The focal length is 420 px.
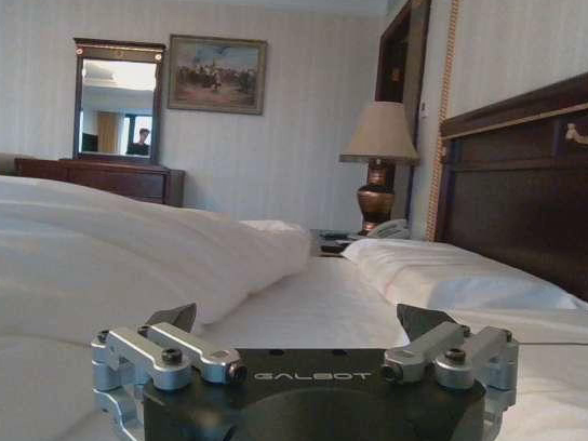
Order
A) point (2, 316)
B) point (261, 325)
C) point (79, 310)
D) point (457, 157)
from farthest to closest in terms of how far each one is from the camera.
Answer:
point (457, 157)
point (261, 325)
point (79, 310)
point (2, 316)

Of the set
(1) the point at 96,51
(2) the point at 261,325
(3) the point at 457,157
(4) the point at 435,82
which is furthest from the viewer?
(1) the point at 96,51

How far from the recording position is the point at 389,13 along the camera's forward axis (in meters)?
3.329

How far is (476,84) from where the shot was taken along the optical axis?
1729 mm

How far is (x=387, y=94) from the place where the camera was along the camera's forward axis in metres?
3.415

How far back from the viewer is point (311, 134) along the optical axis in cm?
357.8

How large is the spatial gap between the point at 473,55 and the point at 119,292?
1.738 m

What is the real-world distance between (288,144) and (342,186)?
582 mm

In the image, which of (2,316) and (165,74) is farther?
(165,74)

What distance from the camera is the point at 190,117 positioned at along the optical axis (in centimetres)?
351.7

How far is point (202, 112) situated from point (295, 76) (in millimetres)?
837

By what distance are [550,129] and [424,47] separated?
1.430 metres

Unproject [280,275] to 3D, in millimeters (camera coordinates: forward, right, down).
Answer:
(1112, -36, 143)

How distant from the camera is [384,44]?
335.6 cm

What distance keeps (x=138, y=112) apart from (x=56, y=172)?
0.823 meters

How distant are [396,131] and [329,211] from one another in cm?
151.3

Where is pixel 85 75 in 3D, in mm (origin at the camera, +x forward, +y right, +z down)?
(3402, -1721, -1204)

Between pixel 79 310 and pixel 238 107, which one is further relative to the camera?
pixel 238 107

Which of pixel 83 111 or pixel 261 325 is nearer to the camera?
pixel 261 325

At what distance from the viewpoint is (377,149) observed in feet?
7.104

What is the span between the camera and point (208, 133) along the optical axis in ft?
11.609

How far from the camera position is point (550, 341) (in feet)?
2.030

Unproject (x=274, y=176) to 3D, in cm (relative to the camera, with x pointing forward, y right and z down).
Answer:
(360.0, -17.2, -37.3)
